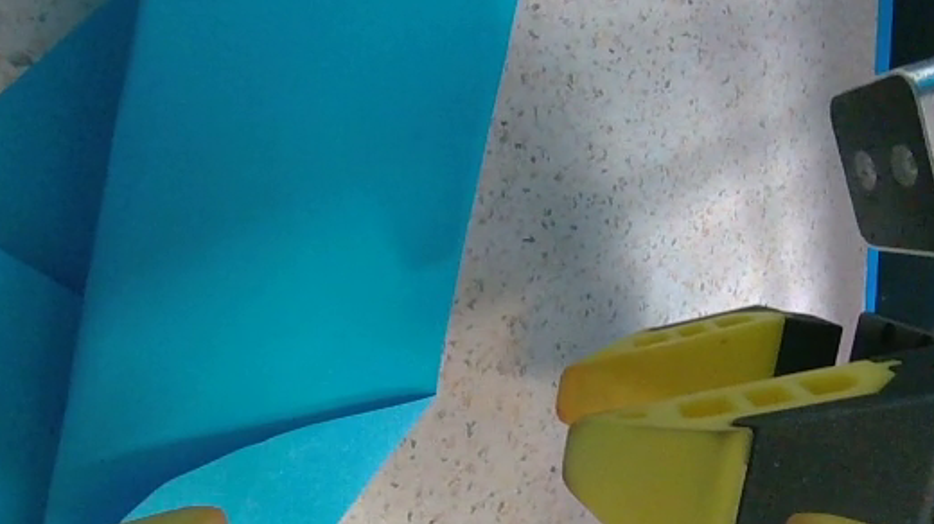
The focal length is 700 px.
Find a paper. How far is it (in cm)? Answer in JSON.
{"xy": [275, 160], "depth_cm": 12.8}
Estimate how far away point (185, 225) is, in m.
0.118
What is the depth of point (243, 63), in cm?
12.0
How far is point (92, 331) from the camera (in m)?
0.108
